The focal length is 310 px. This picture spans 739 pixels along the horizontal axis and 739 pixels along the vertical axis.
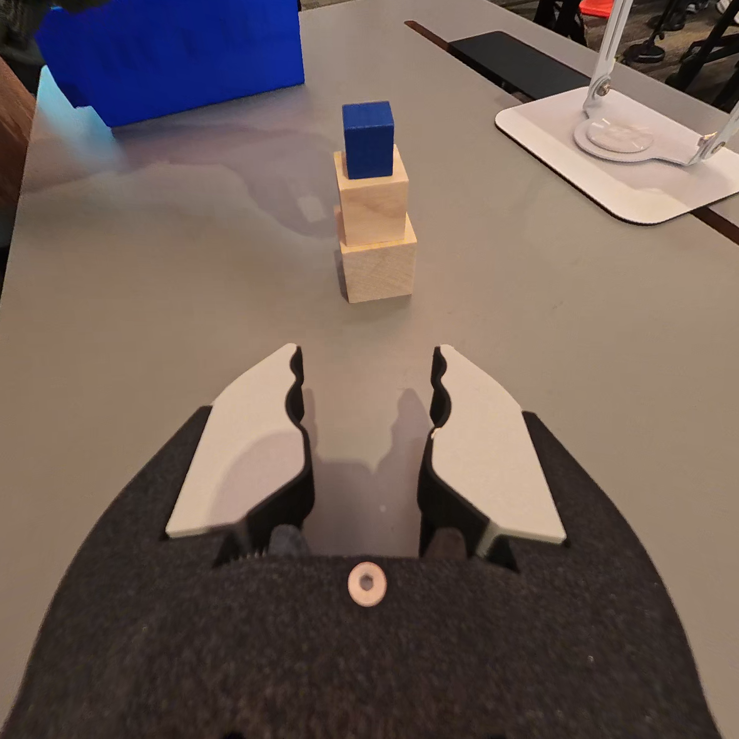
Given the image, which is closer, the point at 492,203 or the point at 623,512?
the point at 623,512

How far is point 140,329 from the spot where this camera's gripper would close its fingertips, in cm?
20.6

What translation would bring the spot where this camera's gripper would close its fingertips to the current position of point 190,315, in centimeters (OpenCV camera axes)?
(-14.3, -3.4, 10.3)

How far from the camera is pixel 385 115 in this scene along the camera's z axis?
0.155 metres

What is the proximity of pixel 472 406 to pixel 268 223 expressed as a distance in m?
0.283

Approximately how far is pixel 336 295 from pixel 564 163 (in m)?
0.277

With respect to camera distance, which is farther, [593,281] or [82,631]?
[593,281]

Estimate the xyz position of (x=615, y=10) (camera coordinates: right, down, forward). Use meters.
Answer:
(0.230, -0.335, 0.289)

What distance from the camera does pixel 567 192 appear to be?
0.980 feet

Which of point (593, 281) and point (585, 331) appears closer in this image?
point (585, 331)

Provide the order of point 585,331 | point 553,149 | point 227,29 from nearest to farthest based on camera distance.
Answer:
point 585,331
point 553,149
point 227,29

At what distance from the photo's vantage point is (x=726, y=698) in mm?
133

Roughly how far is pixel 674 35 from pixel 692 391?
148.04 inches

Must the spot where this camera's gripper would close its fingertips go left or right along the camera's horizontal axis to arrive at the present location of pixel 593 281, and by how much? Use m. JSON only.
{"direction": "right", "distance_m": 0.177}

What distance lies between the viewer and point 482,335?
0.741 ft

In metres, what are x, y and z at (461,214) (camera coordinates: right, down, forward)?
(0.086, -0.145, 0.290)

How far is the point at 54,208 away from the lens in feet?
1.055

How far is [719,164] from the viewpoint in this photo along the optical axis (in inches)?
11.86

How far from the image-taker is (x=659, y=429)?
18.8 centimetres

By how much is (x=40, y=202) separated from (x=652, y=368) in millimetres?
577

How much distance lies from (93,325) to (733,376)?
459 millimetres

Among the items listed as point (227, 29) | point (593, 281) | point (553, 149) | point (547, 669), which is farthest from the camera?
point (227, 29)

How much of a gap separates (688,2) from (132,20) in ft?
13.137

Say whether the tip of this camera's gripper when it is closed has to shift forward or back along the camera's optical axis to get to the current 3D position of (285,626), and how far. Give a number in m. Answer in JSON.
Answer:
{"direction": "back", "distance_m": 0.099}

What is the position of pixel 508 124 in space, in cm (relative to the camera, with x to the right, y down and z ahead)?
(15.9, -28.0, 35.4)

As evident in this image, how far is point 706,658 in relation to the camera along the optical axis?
13.9 centimetres

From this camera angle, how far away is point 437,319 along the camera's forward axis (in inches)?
9.25
